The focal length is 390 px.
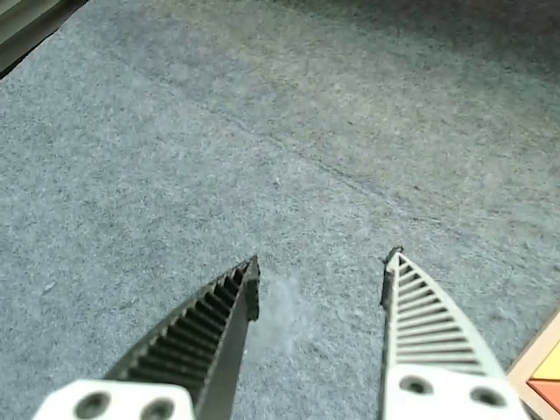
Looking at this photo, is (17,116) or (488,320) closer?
(488,320)

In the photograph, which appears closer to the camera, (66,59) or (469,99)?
(469,99)

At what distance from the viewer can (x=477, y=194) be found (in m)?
0.30

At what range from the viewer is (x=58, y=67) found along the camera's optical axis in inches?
15.55

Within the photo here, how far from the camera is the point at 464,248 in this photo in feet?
0.93

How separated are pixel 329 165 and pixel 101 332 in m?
0.21

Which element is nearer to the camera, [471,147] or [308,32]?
[471,147]

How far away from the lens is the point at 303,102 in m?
0.35

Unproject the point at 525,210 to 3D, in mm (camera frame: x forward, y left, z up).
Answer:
(291, -180, 0)

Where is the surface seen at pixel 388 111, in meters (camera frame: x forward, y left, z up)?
(0.339, -0.093, 0.084)

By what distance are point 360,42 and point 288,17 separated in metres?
0.08

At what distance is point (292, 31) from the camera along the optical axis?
1.279ft

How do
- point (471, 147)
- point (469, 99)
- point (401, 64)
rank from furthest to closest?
point (401, 64) → point (469, 99) → point (471, 147)

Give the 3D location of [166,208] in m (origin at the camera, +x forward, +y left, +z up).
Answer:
(0.316, 0.091, 0.001)

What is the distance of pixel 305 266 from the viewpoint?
0.29m

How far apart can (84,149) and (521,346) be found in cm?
36.7

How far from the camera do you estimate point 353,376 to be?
0.826ft

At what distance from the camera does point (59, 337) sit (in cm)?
27.8

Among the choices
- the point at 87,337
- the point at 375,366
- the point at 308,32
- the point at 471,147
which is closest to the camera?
the point at 375,366

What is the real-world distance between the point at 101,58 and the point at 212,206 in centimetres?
21.0

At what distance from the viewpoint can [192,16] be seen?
1.349ft

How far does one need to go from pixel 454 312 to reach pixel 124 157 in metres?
0.31

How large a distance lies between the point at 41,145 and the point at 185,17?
7.51 inches
